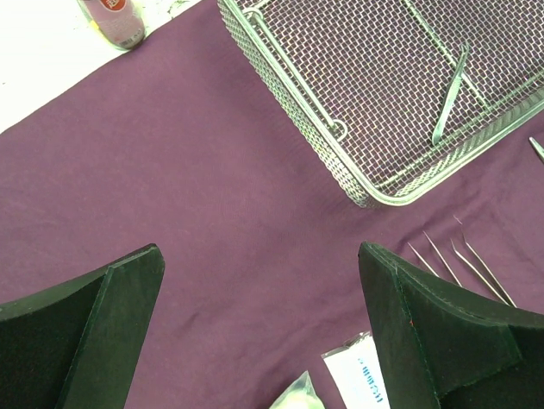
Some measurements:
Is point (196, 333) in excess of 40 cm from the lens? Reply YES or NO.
NO

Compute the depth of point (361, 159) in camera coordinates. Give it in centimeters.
31

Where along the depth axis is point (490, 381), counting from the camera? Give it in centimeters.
6

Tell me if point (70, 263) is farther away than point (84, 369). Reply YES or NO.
YES

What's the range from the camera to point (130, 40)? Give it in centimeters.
31

